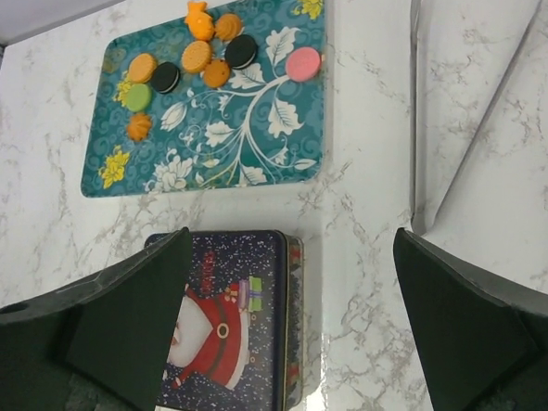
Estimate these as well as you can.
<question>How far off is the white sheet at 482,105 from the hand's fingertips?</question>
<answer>The fingertips are 0.295 meters from the white sheet at 482,105.</answer>
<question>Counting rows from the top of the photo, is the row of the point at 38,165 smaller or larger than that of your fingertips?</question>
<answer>The row number is smaller for the point at 38,165.</answer>
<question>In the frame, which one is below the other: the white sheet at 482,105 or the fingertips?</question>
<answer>The fingertips appear below the white sheet at 482,105 in the frame.</answer>
